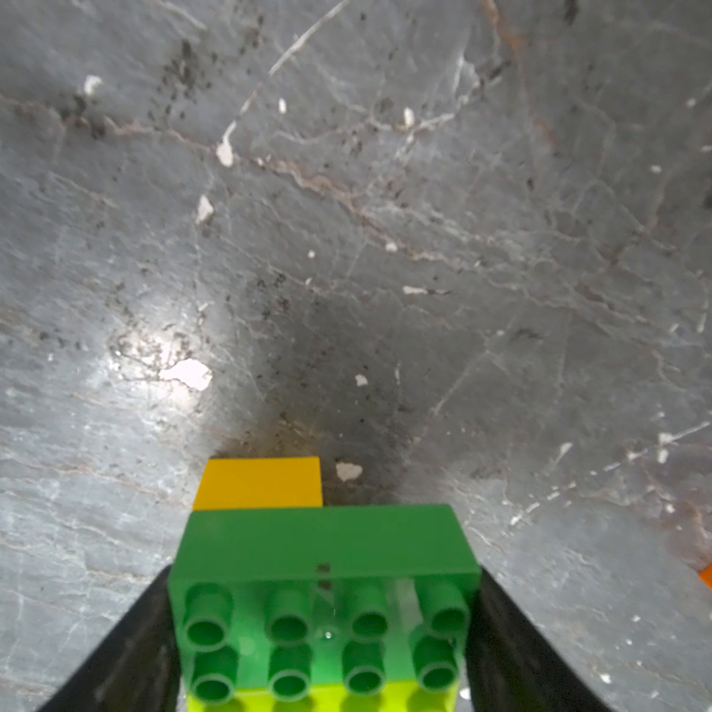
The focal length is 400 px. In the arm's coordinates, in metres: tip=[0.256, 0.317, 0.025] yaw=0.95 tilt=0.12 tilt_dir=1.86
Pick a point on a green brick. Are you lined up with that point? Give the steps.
Green brick: at (326, 549)
Going straight down, the gripper lands at: (333, 584)
Gap right in the picture ≈ -0.002 m
Gap up in the picture ≈ 0.007 m
Picture right, in the arm's axes = (cos(yaw), sin(yaw)) = (cos(0.95), sin(0.95)) = (0.582, 0.813)
Picture up, in the arm's axes = (-sin(yaw), cos(yaw)) = (-0.813, 0.582)
Move = gap right × picture right + gap up × picture up = -0.002 × (0.582, 0.813) + 0.007 × (-0.813, 0.582) = (-0.007, 0.002) m
Goal = tip + move = (0.256, 0.317) + (-0.007, 0.002) = (0.249, 0.319) m
Distance to move = √((-0.007)² + 0.002²) = 0.007 m
Lined up (within 0.02 m)? 0.007 < 0.02, so yes
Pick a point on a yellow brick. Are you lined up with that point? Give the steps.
Yellow brick: at (258, 483)
Going straight down, the gripper lands at: (333, 584)
Gap right in the picture ≈ -0.018 m
Gap up in the picture ≈ 0.017 m
Picture right, in the arm's axes = (cos(yaw), sin(yaw)) = (cos(0.95), sin(0.95)) = (0.582, 0.813)
Picture up, in the arm's axes = (-sin(yaw), cos(yaw)) = (-0.813, 0.582)
Move = gap right × picture right + gap up × picture up = -0.018 × (0.582, 0.813) + 0.017 × (-0.813, 0.582) = (-0.024, -0.005) m
Goal = tip + move = (0.256, 0.317) + (-0.024, -0.005) = (0.232, 0.312) m
Distance to move = √((-0.024)² + (-0.005)²) = 0.025 m
Lined up (within 0.02 m)? 0.025 ≥ 0.02, so no
